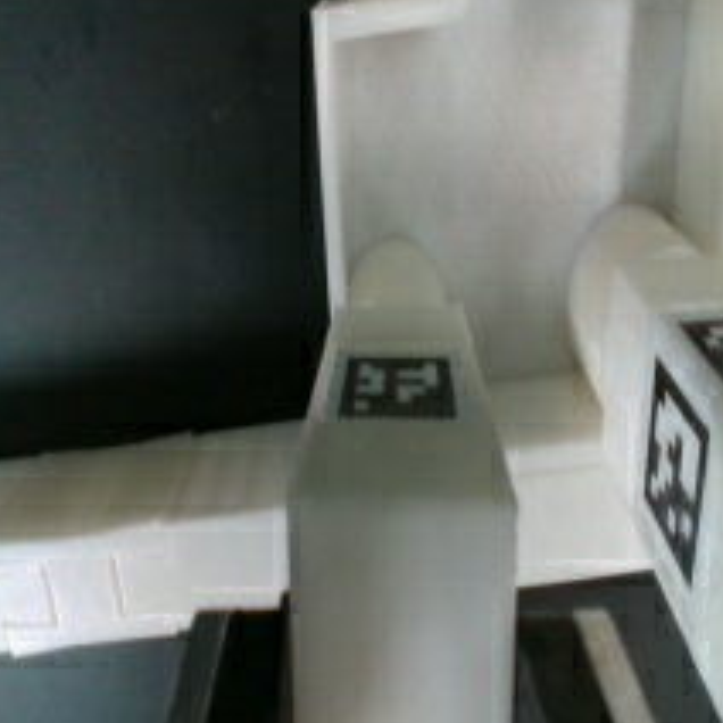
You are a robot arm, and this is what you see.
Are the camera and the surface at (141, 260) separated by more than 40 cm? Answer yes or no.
No
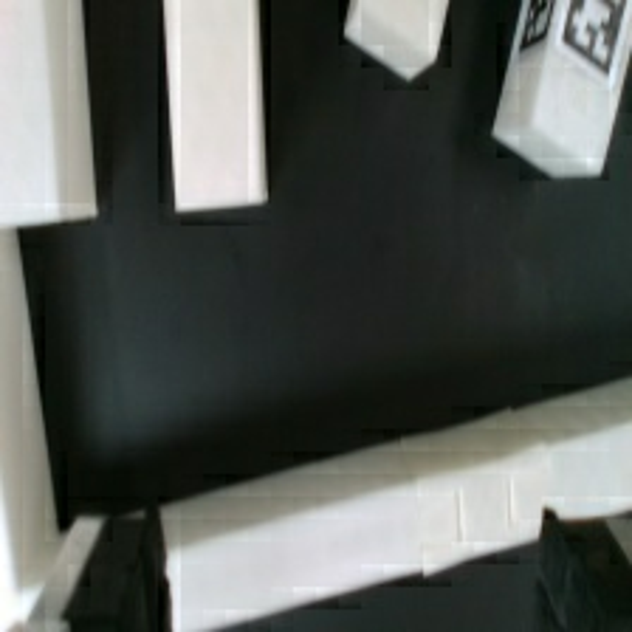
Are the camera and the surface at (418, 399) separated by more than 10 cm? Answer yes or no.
Yes
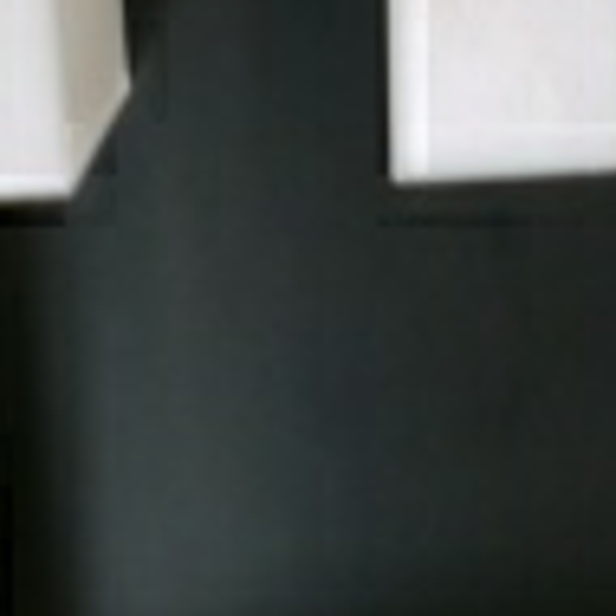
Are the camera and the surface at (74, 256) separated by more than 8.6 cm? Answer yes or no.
Yes
